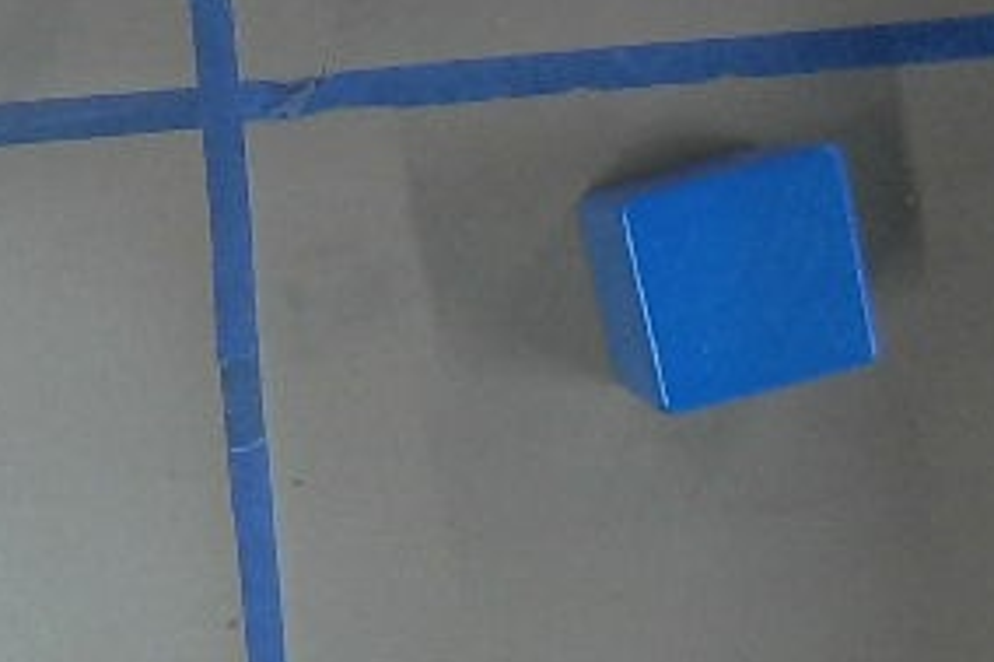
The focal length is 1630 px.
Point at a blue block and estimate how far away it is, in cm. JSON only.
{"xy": [729, 267], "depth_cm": 35.3}
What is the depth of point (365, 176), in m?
0.397
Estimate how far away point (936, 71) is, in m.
0.391
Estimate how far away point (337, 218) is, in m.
0.400
